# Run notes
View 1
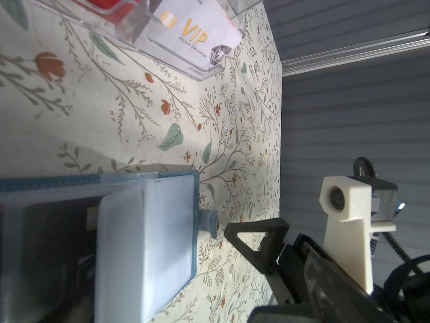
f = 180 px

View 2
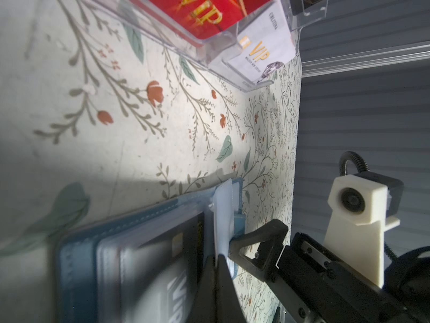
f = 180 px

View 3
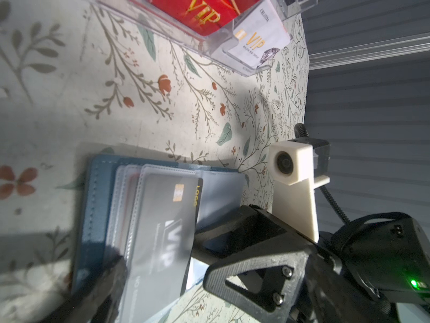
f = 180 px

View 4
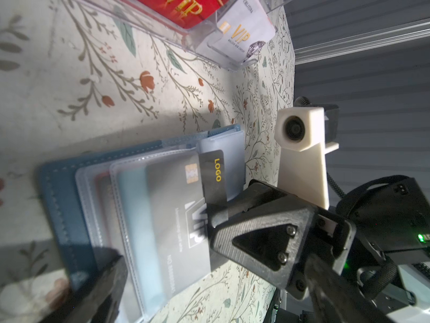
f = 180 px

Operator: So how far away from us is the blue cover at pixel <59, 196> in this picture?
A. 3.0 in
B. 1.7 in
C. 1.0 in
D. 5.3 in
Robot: A. 3.0 in
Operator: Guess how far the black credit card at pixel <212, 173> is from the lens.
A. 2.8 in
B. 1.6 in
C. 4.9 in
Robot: C. 4.9 in
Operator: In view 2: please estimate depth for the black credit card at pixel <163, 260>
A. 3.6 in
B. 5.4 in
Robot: A. 3.6 in
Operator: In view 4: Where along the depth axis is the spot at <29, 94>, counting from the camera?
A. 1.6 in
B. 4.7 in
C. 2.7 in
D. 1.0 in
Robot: C. 2.7 in
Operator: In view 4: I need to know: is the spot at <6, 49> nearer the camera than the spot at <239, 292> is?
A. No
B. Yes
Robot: B. Yes
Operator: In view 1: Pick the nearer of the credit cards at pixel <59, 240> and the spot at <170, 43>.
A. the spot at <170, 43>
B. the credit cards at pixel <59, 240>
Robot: B. the credit cards at pixel <59, 240>
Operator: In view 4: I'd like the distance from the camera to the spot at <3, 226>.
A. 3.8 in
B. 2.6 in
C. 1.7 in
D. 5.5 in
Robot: B. 2.6 in
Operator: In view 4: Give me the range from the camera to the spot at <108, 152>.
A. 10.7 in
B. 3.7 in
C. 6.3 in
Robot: B. 3.7 in
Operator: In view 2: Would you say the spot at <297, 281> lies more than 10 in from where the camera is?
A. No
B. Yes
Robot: A. No
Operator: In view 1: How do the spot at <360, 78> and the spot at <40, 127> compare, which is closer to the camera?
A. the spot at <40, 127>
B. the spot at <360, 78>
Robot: A. the spot at <40, 127>
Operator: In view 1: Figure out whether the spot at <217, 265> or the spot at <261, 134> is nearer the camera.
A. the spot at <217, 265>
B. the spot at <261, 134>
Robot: A. the spot at <217, 265>
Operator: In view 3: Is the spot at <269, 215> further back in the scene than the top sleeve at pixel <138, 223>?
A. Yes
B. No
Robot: A. Yes
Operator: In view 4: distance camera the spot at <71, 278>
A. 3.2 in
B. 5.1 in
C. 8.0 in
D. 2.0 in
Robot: A. 3.2 in
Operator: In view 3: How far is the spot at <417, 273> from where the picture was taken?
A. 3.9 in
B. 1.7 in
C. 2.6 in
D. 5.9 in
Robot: D. 5.9 in
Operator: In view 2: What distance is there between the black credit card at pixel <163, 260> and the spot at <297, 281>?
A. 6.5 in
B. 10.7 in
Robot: A. 6.5 in
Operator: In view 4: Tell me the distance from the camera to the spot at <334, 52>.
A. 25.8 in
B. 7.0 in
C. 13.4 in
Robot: A. 25.8 in
